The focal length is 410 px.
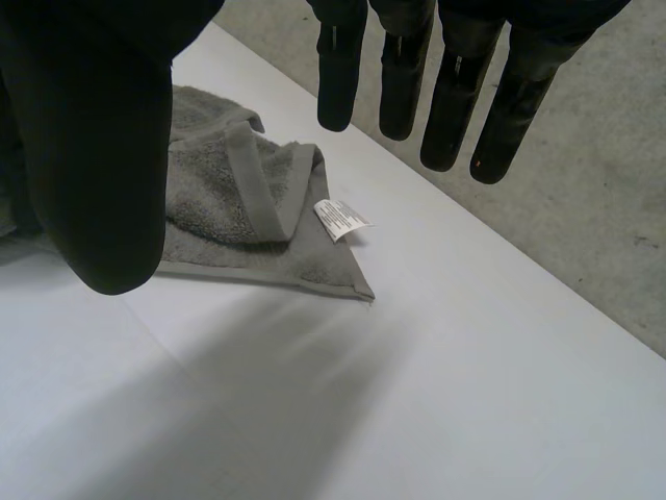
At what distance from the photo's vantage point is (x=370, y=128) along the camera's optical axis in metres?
0.695

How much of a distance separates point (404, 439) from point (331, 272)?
12.1 centimetres

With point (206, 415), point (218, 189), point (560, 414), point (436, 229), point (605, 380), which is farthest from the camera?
point (436, 229)

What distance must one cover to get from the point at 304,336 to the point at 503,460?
141 millimetres

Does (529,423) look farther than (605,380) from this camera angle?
No

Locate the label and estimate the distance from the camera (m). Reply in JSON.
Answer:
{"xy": [340, 219], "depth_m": 0.343}

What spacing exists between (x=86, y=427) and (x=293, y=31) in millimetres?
733

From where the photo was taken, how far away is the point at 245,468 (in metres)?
0.167

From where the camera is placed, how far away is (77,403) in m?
0.155

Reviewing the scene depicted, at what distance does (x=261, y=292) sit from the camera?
251 millimetres

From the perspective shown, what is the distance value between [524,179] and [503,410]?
1.339 feet

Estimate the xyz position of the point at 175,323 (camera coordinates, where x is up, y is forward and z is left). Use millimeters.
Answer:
(-38, 203, 76)

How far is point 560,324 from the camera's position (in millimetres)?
457

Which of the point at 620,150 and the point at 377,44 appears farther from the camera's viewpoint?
the point at 377,44

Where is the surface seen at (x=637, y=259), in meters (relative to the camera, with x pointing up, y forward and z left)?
(-0.018, 0.542, -0.411)

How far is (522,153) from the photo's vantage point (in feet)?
1.916

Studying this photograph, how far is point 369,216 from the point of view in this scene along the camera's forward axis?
434mm

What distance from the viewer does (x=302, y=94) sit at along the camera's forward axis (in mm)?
704
